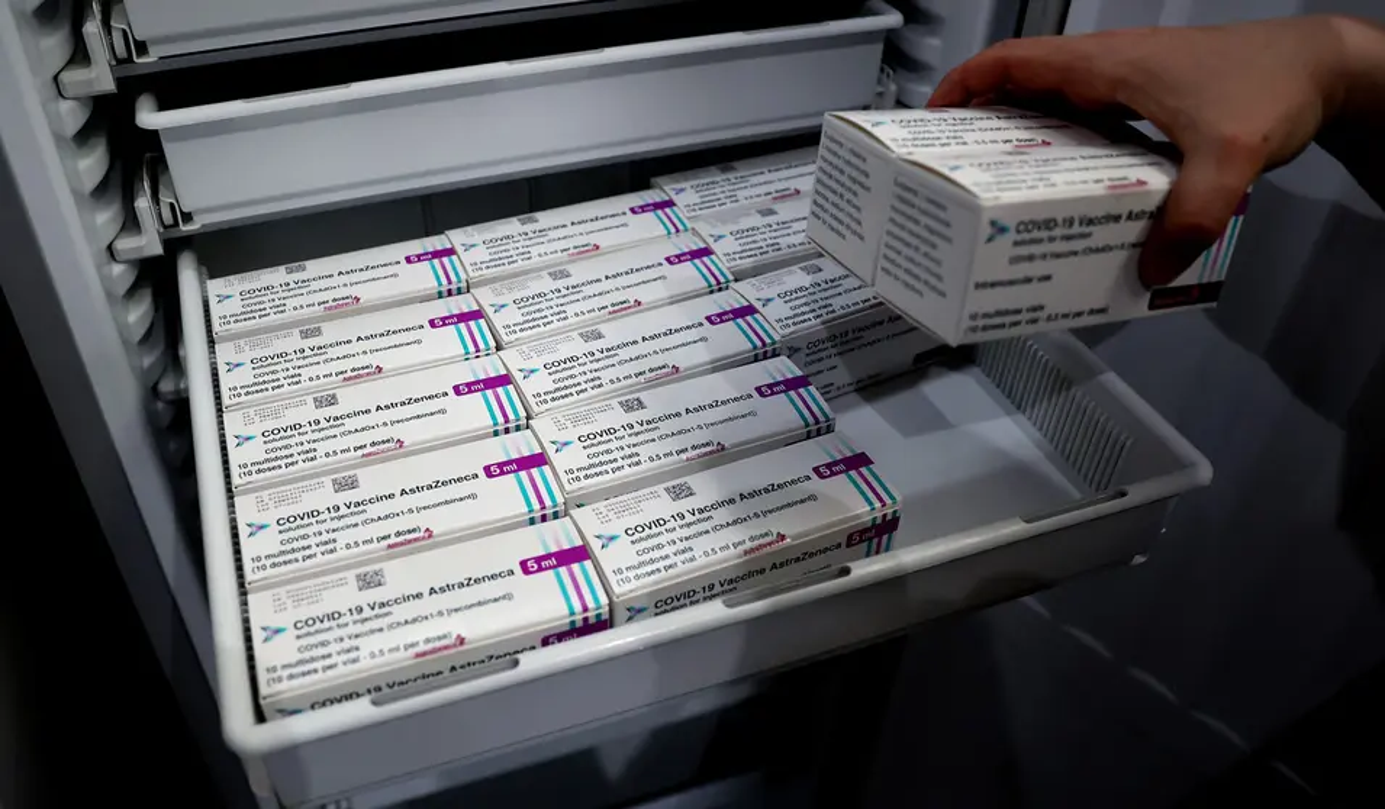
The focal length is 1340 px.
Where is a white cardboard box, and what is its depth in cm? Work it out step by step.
Location: (997, 222)
Edges: (818, 187), (1227, 266)
Size in the image = √((1227 - 818)² + (266 - 187)²) = 417 px
Actual size ≈ 14.0 cm
Distance = focal length · actual size / size in the image = 1340 · 14.0 / 417 = 45.0 cm
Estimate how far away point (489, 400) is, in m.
0.572
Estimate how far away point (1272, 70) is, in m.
0.459
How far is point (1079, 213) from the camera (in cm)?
43.9
